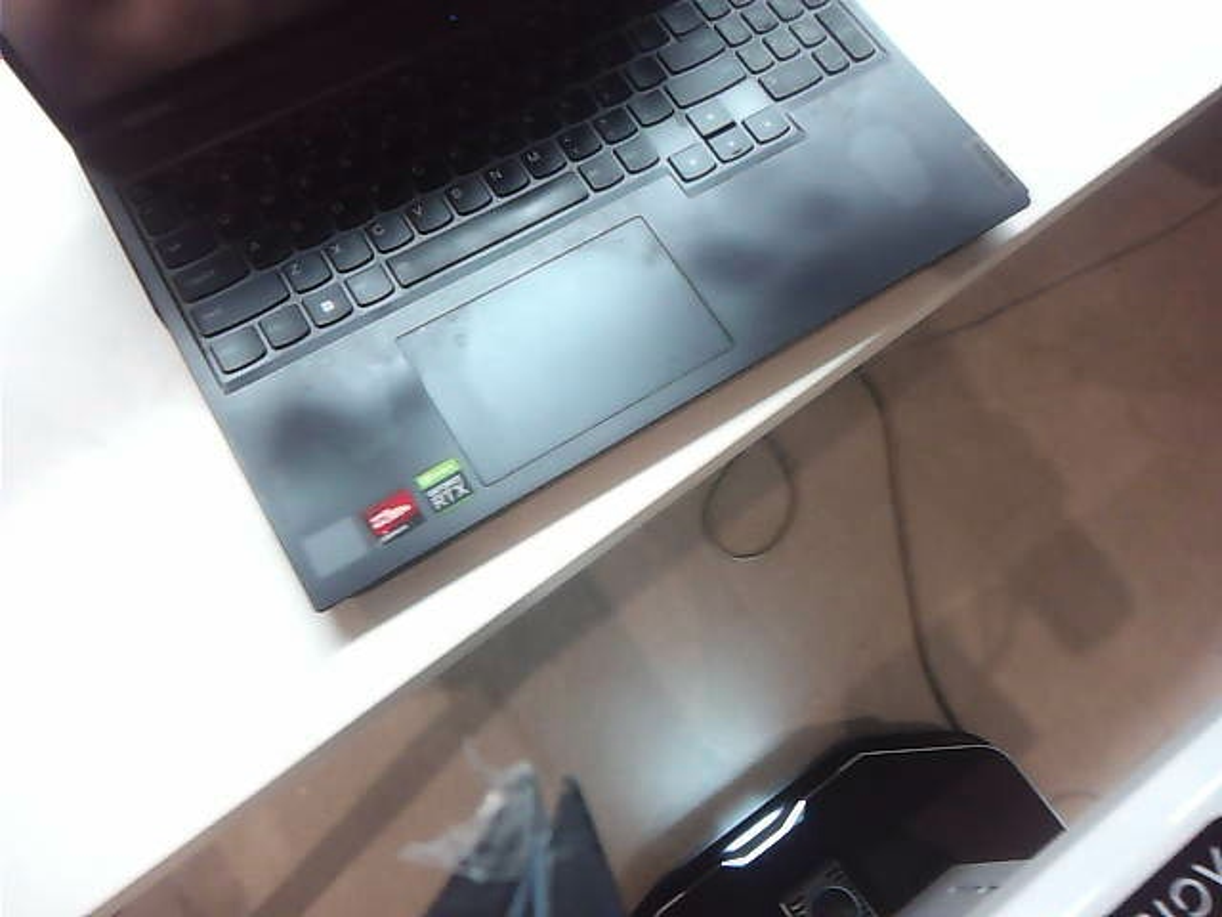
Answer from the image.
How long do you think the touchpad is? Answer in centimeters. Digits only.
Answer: 11.8
